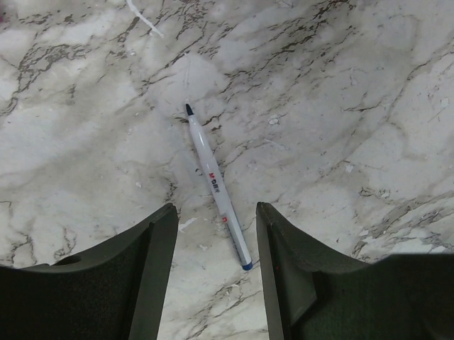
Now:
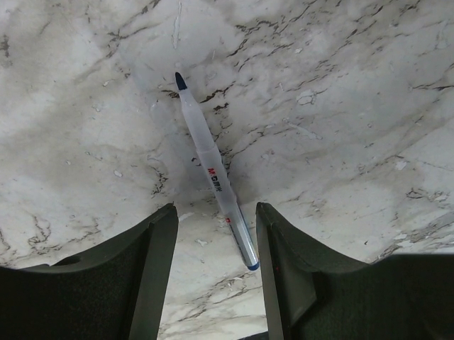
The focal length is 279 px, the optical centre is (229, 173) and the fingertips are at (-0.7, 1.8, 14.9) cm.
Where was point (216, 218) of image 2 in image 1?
[214, 222]
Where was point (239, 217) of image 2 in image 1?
[234, 218]
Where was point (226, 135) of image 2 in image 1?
[220, 150]
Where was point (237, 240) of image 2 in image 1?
[233, 239]
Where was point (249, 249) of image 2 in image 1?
[244, 250]
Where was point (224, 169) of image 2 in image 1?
[220, 175]
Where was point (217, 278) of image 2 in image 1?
[217, 285]
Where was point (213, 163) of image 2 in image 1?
[212, 170]
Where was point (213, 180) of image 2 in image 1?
[212, 183]
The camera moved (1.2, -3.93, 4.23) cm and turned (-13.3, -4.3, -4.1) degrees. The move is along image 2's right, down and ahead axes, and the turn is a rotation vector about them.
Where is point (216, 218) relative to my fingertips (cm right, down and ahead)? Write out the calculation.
In image 1: (214, 222)
Lens distortion: small
Corrected for the turn = (214, 222) rotated by (13.3, 4.3, 4.1) degrees = (234, 156)
Disparity in y = 156 - 218 = -62 px
Pixels from centre = 156 - 173 = -17 px
Depth = (focal length · move down - pixels from centre · move ahead) / disparity = (279 · (-3.93) - (-17) · 4.23) / (-62) = (-1096.47 - (-71.91)) / (-62) = -1024.56 / (-62) = 16.5 cm
Right of the camera = (x - centre x) · depth / focal length = (216 - 229) · 16.5 / 279 = -0.8 cm
Down from the camera = (y - centre y) · depth / focal length = (218 - 173) · 16.5 / 279 = 2.7 cm
From the fingertips = (right, down, depth) - fingertips = (-0.8, 2.7, 16.5) - (-0.7, 1.8, 14.9) = (-0.1, 0.9, 1.6) cm
If I closed now, would that point be between the fingertips? no
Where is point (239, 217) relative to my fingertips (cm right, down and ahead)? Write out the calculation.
In image 1: (234, 218)
Lens distortion: small
Corrected for the turn = (234, 218) rotated by (13.3, 4.3, 4.1) degrees = (254, 154)
Disparity in y = 154 - 217 = -63 px
Pixels from centre = 154 - 173 = -19 px
Depth = (focal length · move down - pixels from centre · move ahead) / disparity = (279 · (-3.93) - (-19) · 4.23) / (-63) = (-1096.47 - (-80.37)) / (-63) = -1016.1 / (-63) = 16.1 cm
Right of the camera = (x - centre x) · depth / focal length = (239 - 229) · 16.1 / 279 = 0.6 cm
Down from the camera = (y - centre y) · depth / focal length = (217 - 173) · 16.1 / 279 = 2.5 cm
From the fingertips = (right, down, depth) - fingertips = (0.6, 2.5, 16.1) - (-0.7, 1.8, 14.9) = (1.3, 0.7, 1.2) cm
If I closed now, would that point be between the fingertips? maybe
